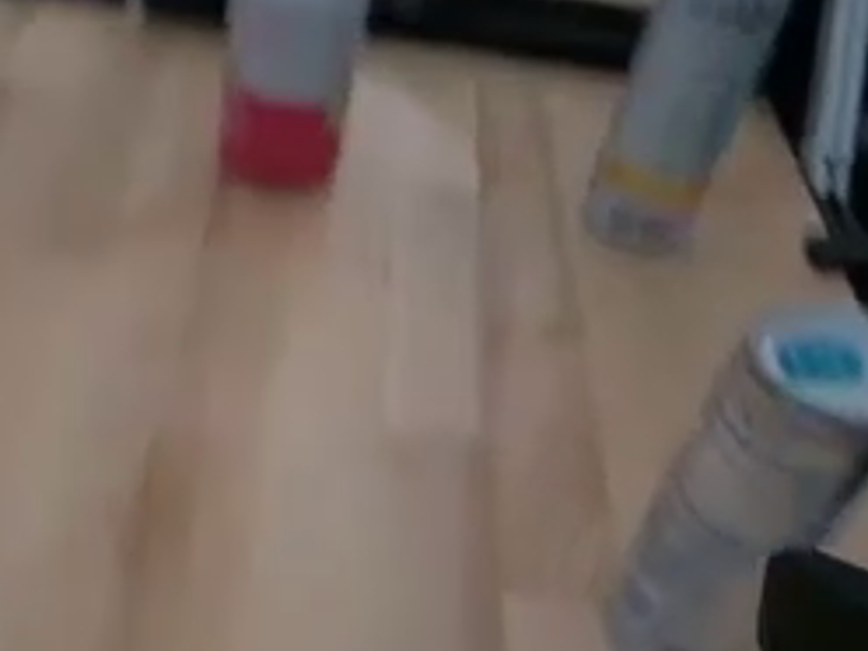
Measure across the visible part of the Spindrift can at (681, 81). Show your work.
Physical size ≈ 5.6 cm
Edge pixels: (635, 63), (746, 107)
Size in pixels = √((746 − 635)² + (107 − 63)²) = 119 px
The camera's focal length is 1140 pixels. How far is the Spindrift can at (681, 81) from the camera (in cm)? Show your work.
Distance from the camera = focal length × physical size ÷ size in pixels = 1140 × 5.6 ÷ 119 = 53.6 cm
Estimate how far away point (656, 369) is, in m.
0.53
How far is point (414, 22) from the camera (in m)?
0.74
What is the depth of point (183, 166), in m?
0.61
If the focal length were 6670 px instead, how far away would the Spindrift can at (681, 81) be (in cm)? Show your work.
Distance from the camera = focal length × physical size ÷ size in pixels = 6670 × 5.6 ÷ 119 = 313.9 cm
